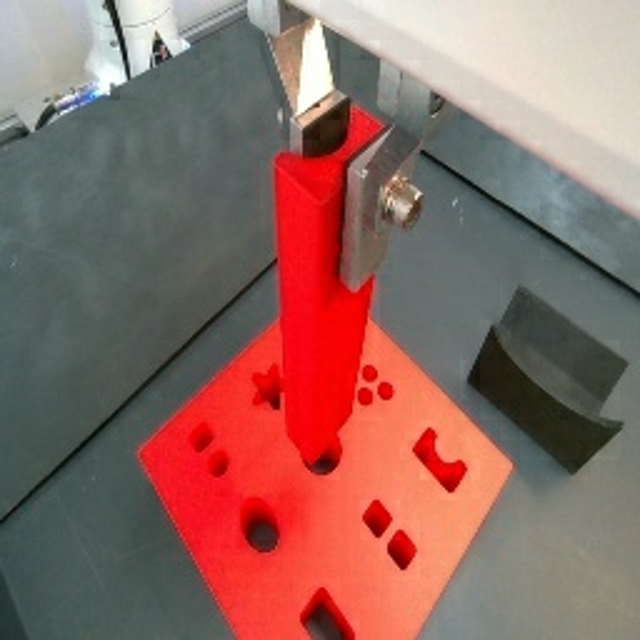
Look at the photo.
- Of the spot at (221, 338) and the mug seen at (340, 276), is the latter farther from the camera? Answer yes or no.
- I don't see any mug in this image.
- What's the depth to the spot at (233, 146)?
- Roughly 42.2 cm
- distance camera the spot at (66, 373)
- Roughly 36.1 cm
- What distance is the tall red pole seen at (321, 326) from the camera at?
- Roughly 15.8 cm
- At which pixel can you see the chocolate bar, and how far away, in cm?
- This image doesn't seem to have a chocolate bar in it.
